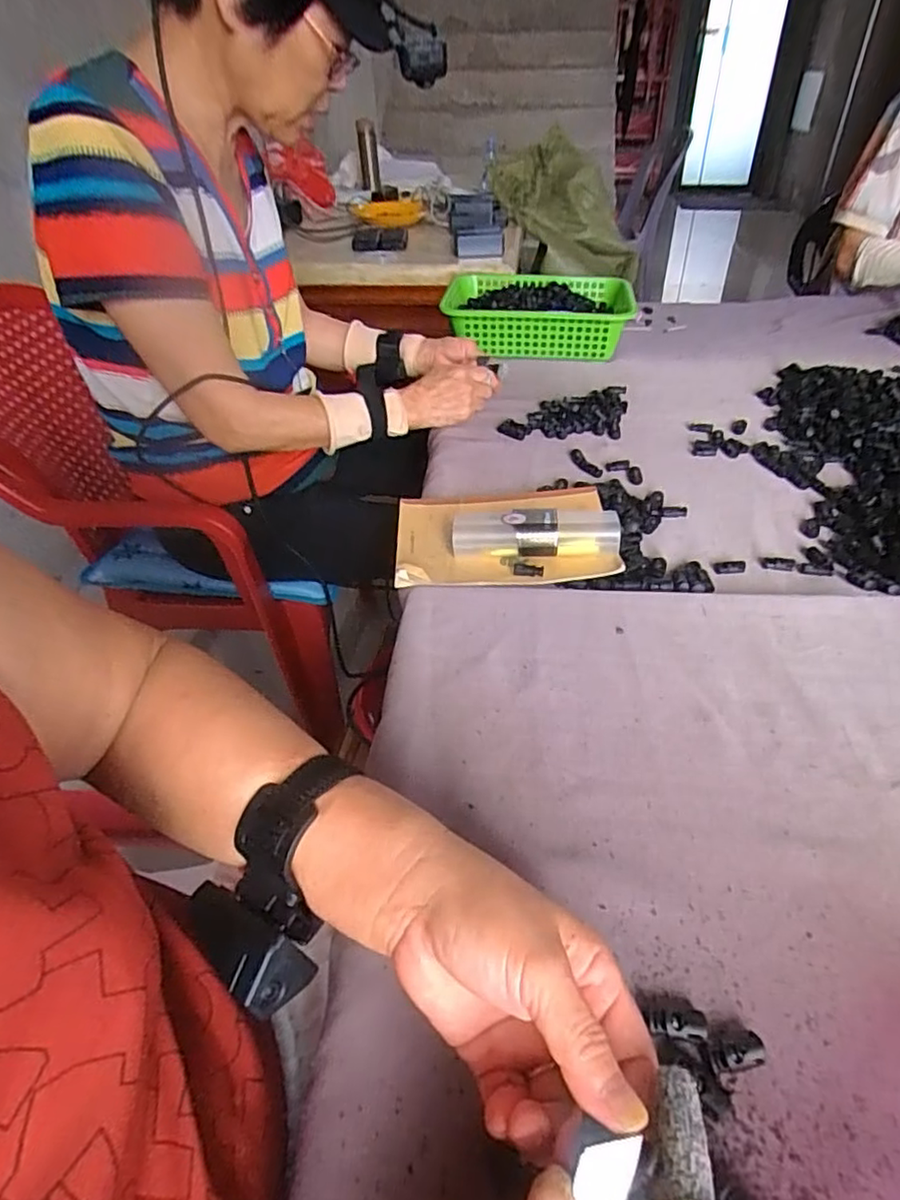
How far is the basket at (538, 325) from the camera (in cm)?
105.2
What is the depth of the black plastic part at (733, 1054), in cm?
29.5
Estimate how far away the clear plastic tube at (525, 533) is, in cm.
60.0
